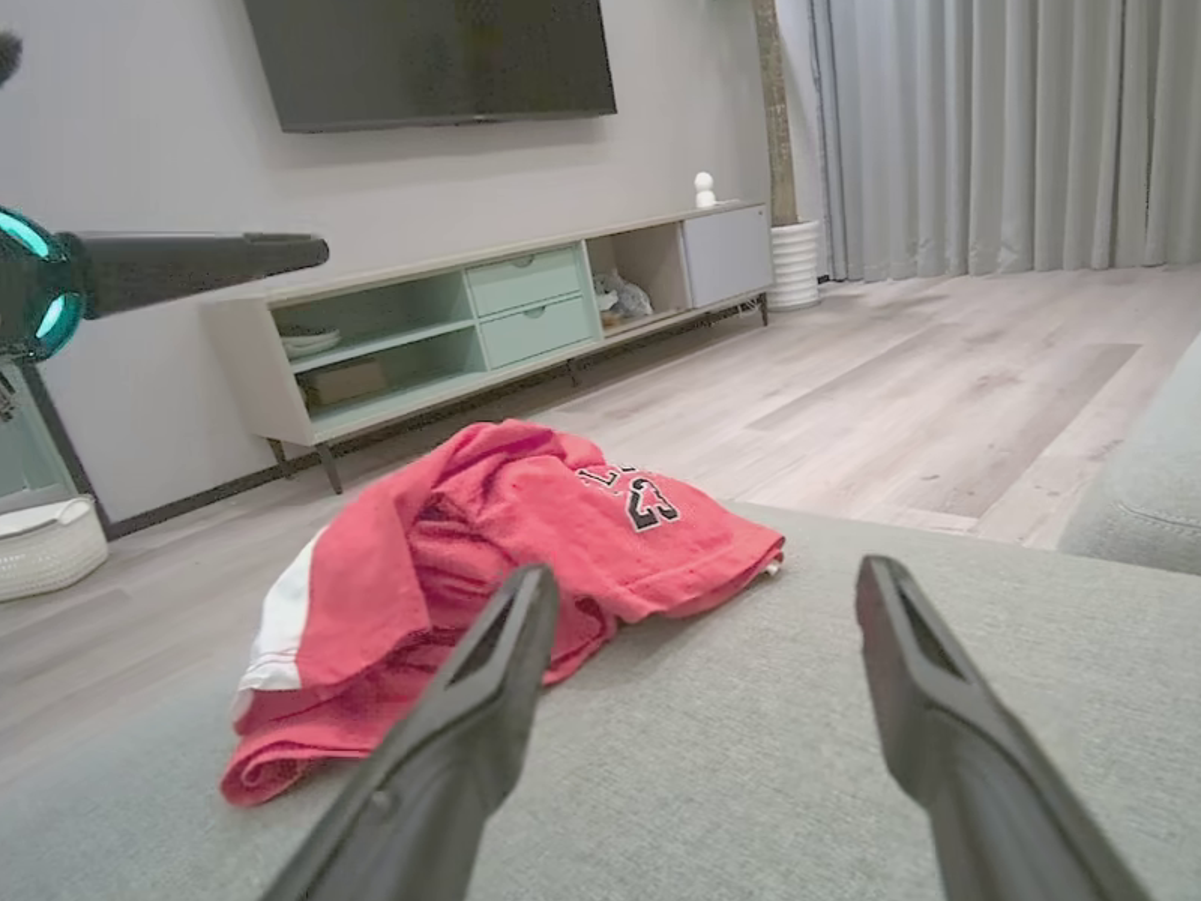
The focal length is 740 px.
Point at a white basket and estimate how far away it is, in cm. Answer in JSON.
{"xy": [20, 551], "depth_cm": 154.4}
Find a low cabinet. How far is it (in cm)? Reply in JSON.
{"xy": [484, 326], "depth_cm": 214.2}
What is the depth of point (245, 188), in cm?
190.5
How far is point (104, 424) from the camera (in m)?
1.777
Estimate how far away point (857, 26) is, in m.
3.439
